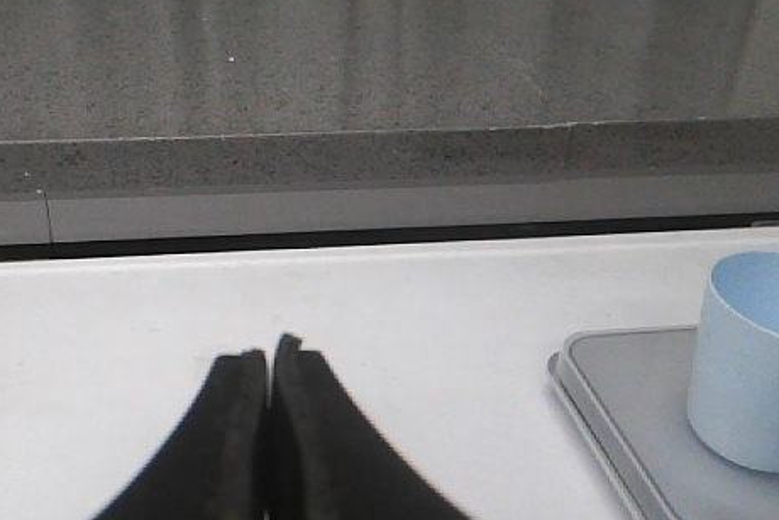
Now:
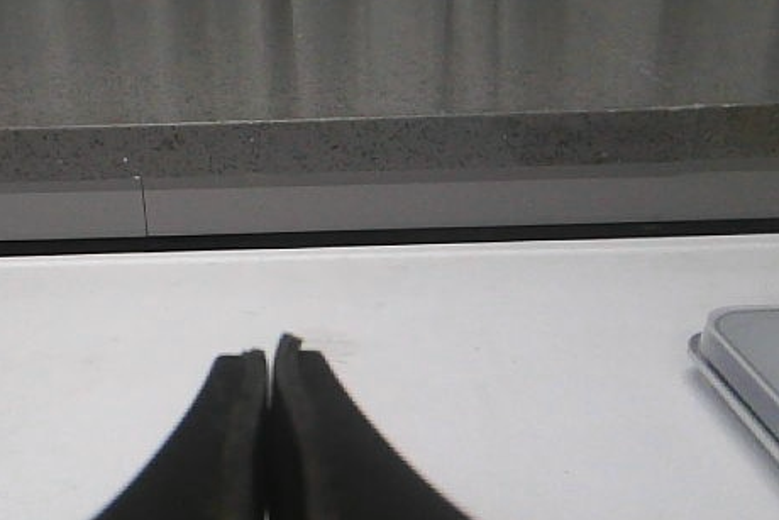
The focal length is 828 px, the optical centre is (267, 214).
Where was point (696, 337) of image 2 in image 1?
[554, 358]
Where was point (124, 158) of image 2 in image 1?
[26, 173]
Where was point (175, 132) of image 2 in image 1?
[77, 148]
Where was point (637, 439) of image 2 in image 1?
[498, 458]
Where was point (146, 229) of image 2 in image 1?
[49, 236]
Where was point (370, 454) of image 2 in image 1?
on the gripper
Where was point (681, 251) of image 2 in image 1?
[551, 254]
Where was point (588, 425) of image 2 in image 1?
[457, 445]
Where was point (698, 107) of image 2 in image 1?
[570, 125]
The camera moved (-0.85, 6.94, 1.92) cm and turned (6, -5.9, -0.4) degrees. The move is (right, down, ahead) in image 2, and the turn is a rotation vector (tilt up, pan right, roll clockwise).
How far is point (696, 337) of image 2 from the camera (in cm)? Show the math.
In image 1: (554, 358)
Lens distortion: small
Corrected for the turn = (554, 358) rotated by (-6, 5.9, 0.4) degrees = (661, 460)
Disparity in y = 460 - 337 = 123 px
Pixels from centre = 460 - 214 = 246 px
Depth = (focal length * move down - pixels from centre * move ahead) / disparity = (828 * 6.94 - 246 * 1.92) / 123 = (5746.32 - 472.32) / 123 = 5274 / 123 = 42.9 cm
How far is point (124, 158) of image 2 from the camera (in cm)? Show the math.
In image 1: (26, 173)
Lens distortion: small
Corrected for the turn = (26, 173) rotated by (-6, 5.9, 0.4) degrees = (116, 258)
Disparity in y = 258 - 158 = 100 px
Pixels from centre = 258 - 214 = 44 px
Depth = (focal length * move down - pixels from centre * move ahead) / disparity = (828 * 6.94 - 44 * 1.92) / 100 = (5746.32 - 84.48) / 100 = 5661.84 / 100 = 56.6 cm
